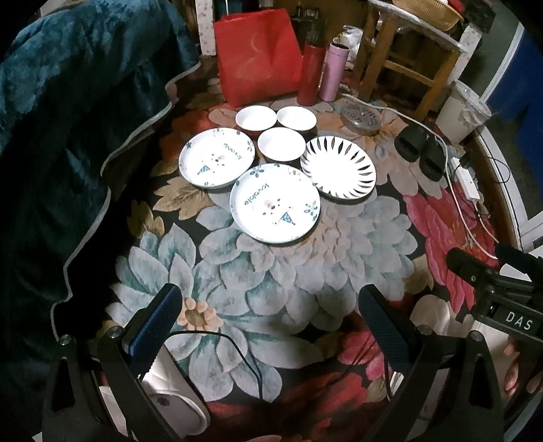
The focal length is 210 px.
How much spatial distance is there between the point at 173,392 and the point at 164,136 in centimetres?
63.5

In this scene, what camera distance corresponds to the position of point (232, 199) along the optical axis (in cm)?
42.7

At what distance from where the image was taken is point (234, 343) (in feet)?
1.123

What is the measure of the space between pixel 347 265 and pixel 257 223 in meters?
0.204

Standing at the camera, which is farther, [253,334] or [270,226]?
[270,226]

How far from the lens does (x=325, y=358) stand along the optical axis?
335 millimetres

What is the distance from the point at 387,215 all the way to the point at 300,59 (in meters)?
0.522

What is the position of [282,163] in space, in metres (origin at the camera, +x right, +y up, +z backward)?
(0.025, 0.129, -0.471)

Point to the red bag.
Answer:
(258,57)

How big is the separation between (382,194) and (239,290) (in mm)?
415

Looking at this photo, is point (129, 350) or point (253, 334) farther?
point (253, 334)

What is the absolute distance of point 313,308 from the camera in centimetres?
37.8

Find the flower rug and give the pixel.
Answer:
(308, 257)

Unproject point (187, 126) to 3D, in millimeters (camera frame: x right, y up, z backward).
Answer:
(-252, 283, -561)

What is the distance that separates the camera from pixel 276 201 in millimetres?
461

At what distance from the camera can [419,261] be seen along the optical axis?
1.391 ft

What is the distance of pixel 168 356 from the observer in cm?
31.2

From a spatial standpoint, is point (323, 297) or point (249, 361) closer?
point (249, 361)

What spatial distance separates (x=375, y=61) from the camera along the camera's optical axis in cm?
49.9

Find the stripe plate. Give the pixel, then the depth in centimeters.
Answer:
[338, 167], 51.9 centimeters
